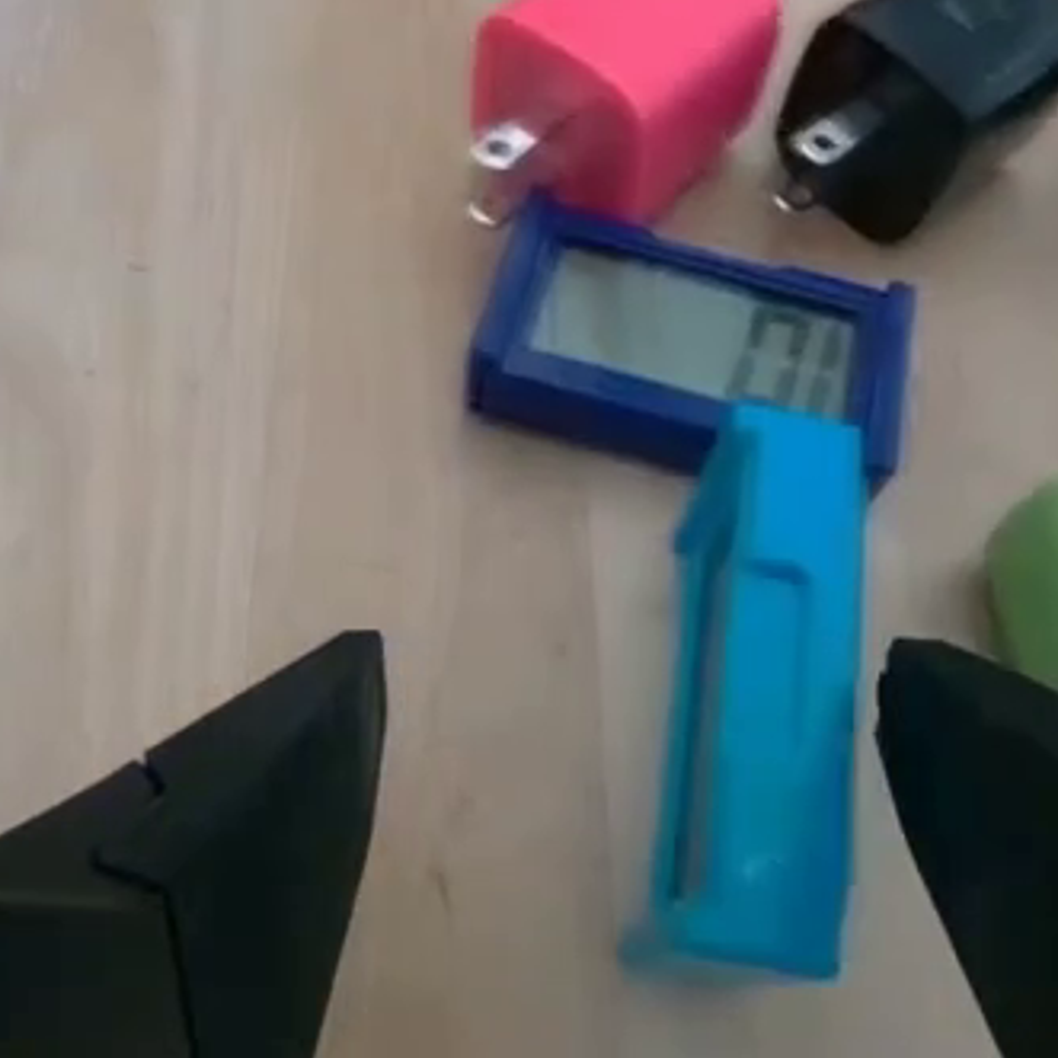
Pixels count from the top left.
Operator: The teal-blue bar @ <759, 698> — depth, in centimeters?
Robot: 10.9cm
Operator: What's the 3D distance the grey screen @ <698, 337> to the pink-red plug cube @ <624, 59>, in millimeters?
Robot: 41mm
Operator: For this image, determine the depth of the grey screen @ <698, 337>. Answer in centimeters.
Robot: 15.4cm
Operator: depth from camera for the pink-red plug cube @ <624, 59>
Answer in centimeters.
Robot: 15.0cm
